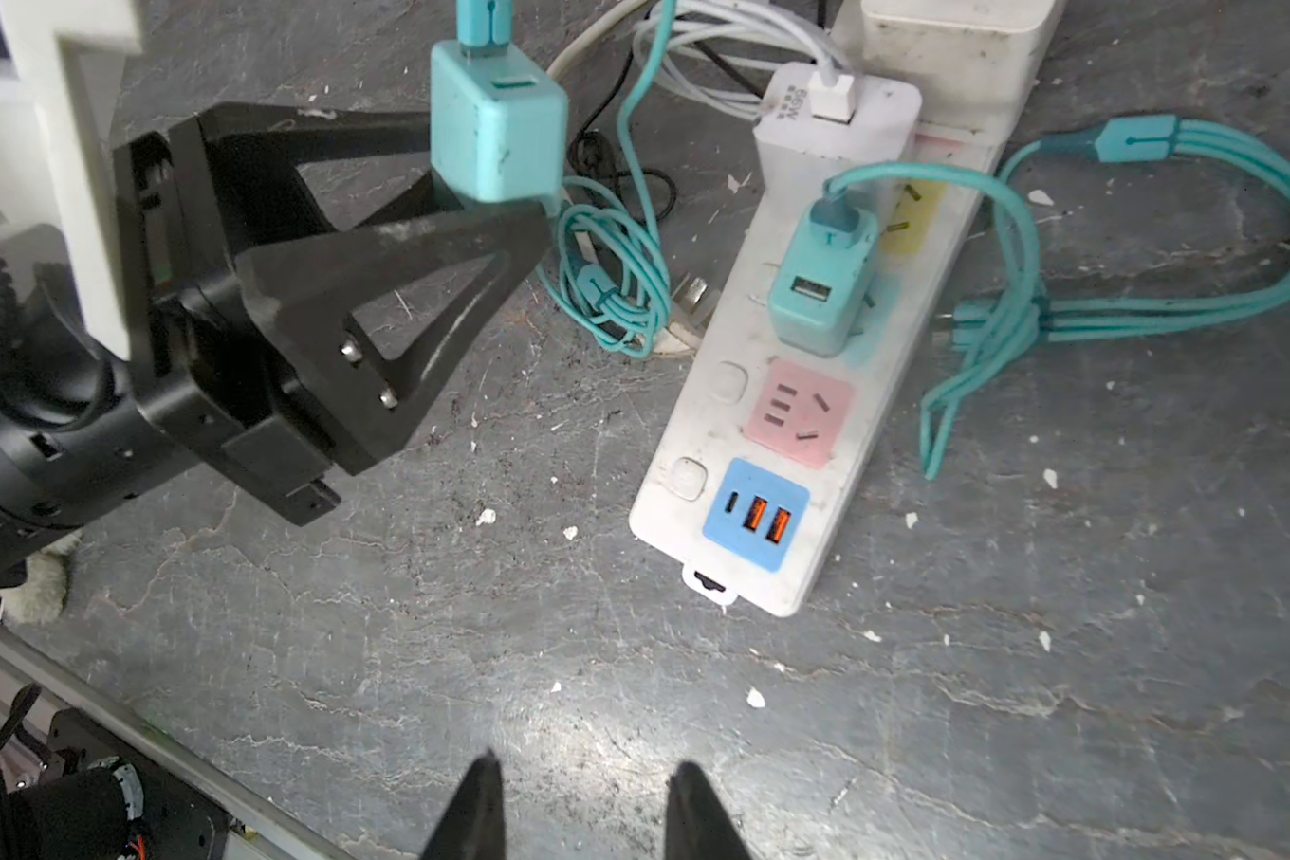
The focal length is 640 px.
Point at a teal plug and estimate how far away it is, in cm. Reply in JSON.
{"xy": [829, 264], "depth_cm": 21.4}
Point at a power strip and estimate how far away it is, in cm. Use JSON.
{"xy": [779, 417], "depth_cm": 26.0}
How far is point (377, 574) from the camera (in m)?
0.376
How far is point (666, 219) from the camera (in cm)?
32.5
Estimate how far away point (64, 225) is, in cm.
12.0
